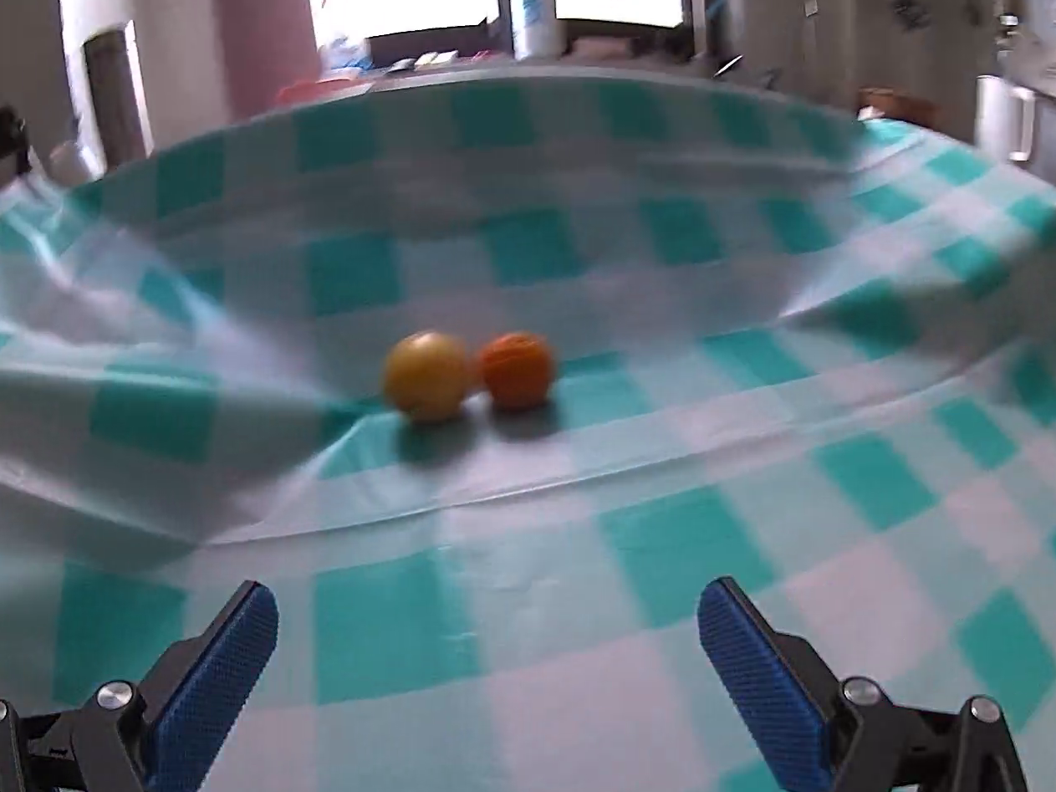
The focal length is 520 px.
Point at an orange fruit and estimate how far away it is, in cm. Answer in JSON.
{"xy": [517, 370], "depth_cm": 25.5}
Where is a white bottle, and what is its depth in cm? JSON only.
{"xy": [534, 5], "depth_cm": 70.9}
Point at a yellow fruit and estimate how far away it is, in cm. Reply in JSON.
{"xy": [427, 377], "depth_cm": 24.4}
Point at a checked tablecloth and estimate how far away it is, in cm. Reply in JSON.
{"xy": [576, 687], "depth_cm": 14.8}
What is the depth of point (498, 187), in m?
0.31
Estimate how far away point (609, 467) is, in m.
0.23
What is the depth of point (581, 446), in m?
0.24
